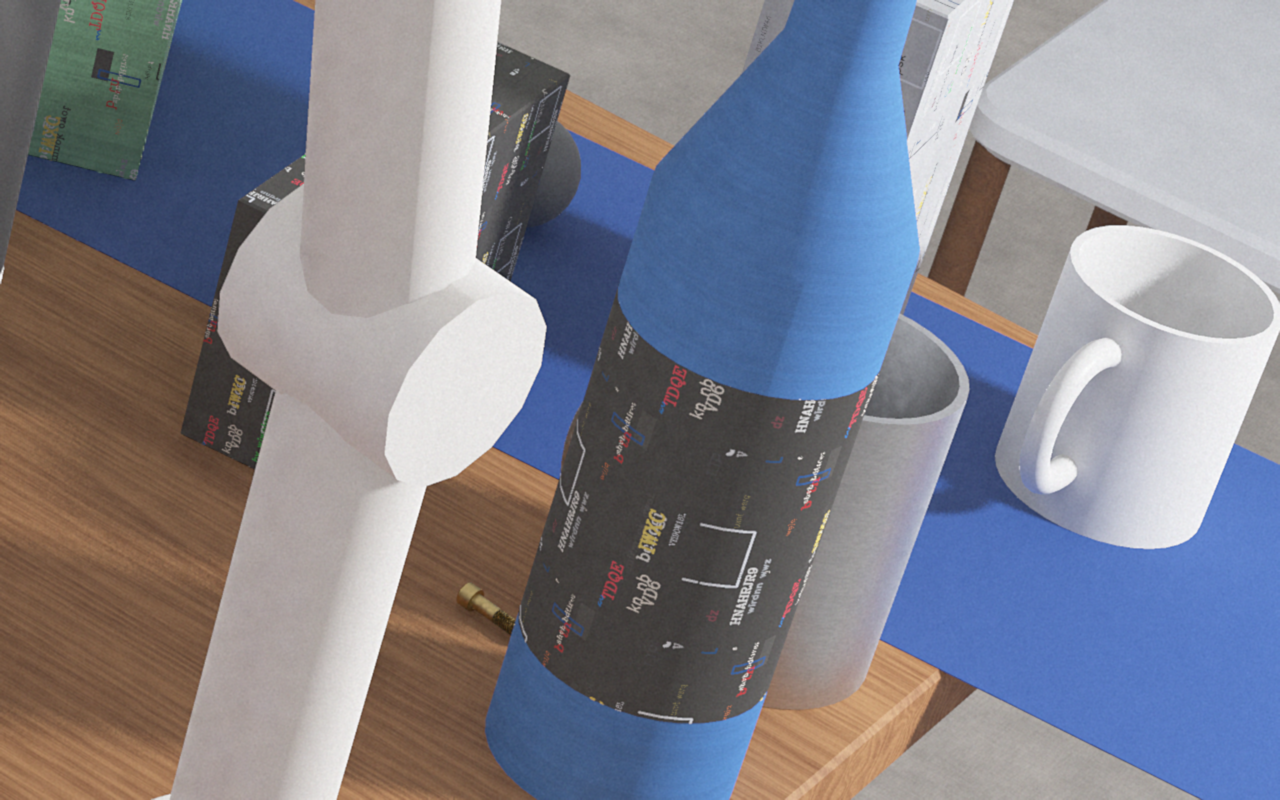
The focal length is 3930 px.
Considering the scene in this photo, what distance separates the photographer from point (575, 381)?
1.341 metres

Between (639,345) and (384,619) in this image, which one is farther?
(639,345)

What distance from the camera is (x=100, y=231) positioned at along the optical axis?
134.1cm

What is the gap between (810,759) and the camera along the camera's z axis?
118.5 cm

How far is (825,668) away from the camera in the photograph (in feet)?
3.939

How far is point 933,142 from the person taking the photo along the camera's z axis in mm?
1325

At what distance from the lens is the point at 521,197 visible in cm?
134.9

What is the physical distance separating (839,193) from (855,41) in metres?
0.041

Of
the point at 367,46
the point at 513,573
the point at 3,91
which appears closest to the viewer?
the point at 367,46

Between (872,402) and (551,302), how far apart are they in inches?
7.57

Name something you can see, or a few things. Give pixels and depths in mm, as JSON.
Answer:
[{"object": "bolt", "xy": [484, 607], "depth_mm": 1198}]

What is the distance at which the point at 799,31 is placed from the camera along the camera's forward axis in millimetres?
1033

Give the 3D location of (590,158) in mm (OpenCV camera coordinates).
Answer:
(-19, -92, 1489)

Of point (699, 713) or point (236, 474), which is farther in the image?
point (236, 474)

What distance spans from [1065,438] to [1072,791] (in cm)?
146.1

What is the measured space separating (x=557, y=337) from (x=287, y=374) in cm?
44.9

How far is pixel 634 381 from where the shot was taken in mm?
1069

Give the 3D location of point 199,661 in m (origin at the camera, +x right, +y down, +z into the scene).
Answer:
(-0.128, 0.076, 1.143)
